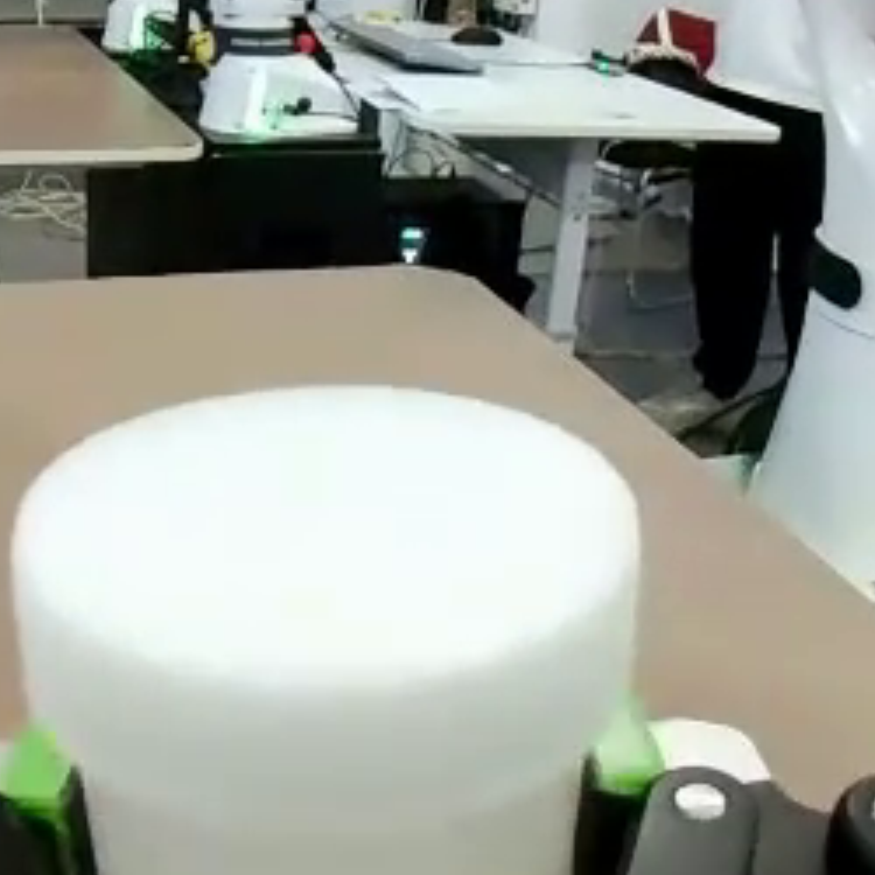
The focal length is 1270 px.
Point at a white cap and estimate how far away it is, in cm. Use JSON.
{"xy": [323, 607], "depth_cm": 10.6}
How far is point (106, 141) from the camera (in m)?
1.554
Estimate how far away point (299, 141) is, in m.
1.673
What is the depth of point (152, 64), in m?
2.199
